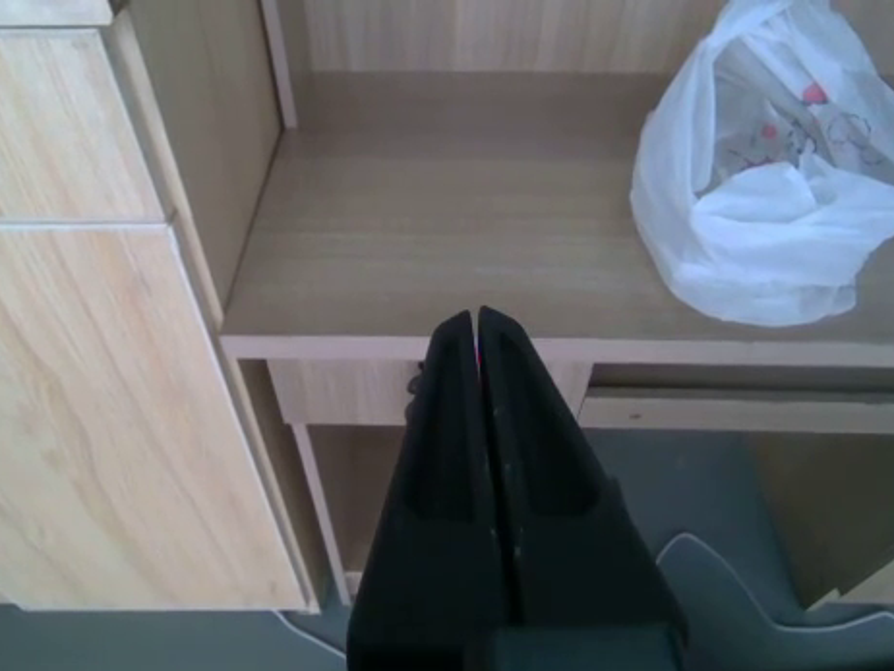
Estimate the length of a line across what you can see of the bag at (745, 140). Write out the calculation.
Real size ≈ 22.4 cm
Opposite edges: (681, 66), (858, 271)
Size in the image = √((858 − 681)² + (271 − 66)²) = 271 px
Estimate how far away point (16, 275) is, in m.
0.440
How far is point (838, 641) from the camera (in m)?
0.988
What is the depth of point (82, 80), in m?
0.337
